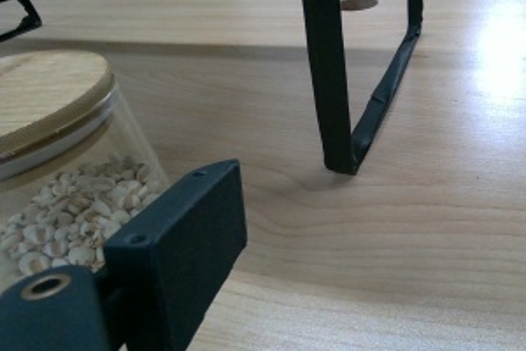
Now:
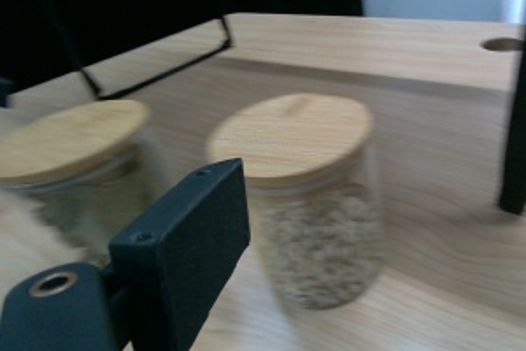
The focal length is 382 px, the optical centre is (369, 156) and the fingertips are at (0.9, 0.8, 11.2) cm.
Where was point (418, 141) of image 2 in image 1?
[251, 109]
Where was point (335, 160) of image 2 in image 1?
[27, 129]
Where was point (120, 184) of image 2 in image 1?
out of view
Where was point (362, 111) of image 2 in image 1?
[101, 66]
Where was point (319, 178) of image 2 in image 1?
[20, 152]
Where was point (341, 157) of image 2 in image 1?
[41, 121]
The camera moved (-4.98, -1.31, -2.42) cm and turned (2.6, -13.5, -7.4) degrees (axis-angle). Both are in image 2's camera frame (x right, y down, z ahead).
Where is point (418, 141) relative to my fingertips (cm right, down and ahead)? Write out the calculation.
In image 1: (251, 109)
Lens distortion: small
Without the rotation = (251, 109) rotated by (-2.6, 13.5, 7.4) degrees = (350, 120)
Shift in x = 350 - 418 = -68 px
Pixels from centre = 350 - 369 = -19 px
Depth = (focal length · move right - pixels from centre · move ahead) / shift = (382 · (-4.98) - (-19) · (-2.42)) / (-68) = (-1902.36 - 45.98) / (-68) = -1948.34 / (-68) = 28.7 cm
Right of the camera = (x - centre x) · depth / focal length = (418 - 369) · 28.7 / 382 = 3.7 cm
Down from the camera = (y - centre y) · depth / focal length = (141 - 156) · 28.7 / 382 = -1.1 cm
Offset = (right, down, depth) - fingertips = (3.7, -1.1, 28.7) - (0.9, 0.8, 11.2) = (2.8, -1.9, 17.5) cm
Would the fingertips close on that exact spot? no
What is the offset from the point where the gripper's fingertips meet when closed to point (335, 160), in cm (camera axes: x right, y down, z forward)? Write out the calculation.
In image 1: (27, 129)
Lens distortion: small
Without the rotation = (27, 129) rotated by (-2.6, 13.5, 7.4) degrees = (168, 117)
Shift in x = 168 - 335 = -167 px
Pixels from centre = 168 - 369 = -201 px
Depth = (focal length · move right - pixels from centre · move ahead) / shift = (382 · (-4.98) - (-201) · (-2.42)) / (-167) = (-1902.36 - 486.42) / (-167) = -2388.78 / (-167) = 14.3 cm
Right of the camera = (x - centre x) · depth / focal length = (335 - 369) · 14.3 / 382 = -1.3 cm
Down from the camera = (y - centre y) · depth / focal length = (160 - 156) · 14.3 / 382 = 0.1 cm
Offset = (right, down, depth) - fingertips = (-1.3, 0.1, 14.3) - (0.9, 0.8, 11.2) = (-2.2, -0.7, 3.1) cm
Would the fingertips close on that exact spot? no
